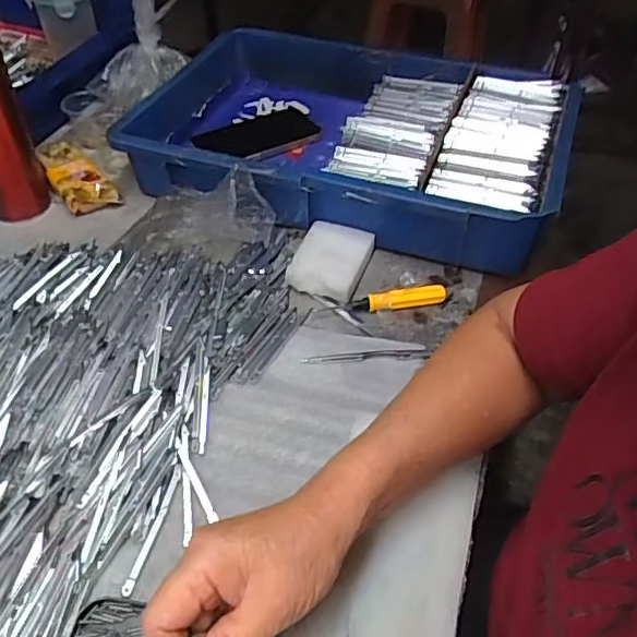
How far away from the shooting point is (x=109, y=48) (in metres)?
0.717

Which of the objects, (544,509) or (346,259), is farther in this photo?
(346,259)

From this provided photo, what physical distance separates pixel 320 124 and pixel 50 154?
29.5 centimetres

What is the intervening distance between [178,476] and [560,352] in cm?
25.9

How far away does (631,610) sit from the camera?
261 millimetres

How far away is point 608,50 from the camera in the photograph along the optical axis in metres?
1.677

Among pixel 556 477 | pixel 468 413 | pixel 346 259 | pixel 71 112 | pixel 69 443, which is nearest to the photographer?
pixel 556 477

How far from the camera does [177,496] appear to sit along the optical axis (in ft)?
1.322

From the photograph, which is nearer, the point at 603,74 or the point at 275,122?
the point at 275,122

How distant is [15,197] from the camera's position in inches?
23.55

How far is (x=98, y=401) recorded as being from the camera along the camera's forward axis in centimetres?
42.8

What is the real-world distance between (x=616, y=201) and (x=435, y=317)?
4.388ft

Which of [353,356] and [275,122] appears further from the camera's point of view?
[275,122]

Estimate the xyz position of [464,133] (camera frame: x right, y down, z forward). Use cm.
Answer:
(13.6, -17.3, 57.0)

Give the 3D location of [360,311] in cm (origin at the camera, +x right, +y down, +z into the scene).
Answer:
(3.6, -0.6, 51.9)

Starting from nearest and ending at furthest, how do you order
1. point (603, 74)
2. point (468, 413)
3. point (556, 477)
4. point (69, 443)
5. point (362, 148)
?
point (556, 477) < point (468, 413) < point (69, 443) < point (362, 148) < point (603, 74)

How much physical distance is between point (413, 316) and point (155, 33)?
0.474 metres

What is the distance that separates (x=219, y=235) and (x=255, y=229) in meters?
0.036

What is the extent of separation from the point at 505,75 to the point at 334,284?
1.045ft

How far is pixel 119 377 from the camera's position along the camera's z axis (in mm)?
444

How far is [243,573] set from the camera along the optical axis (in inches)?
10.81

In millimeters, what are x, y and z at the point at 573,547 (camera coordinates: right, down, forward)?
(123, 110, 294)

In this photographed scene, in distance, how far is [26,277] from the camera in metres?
0.515
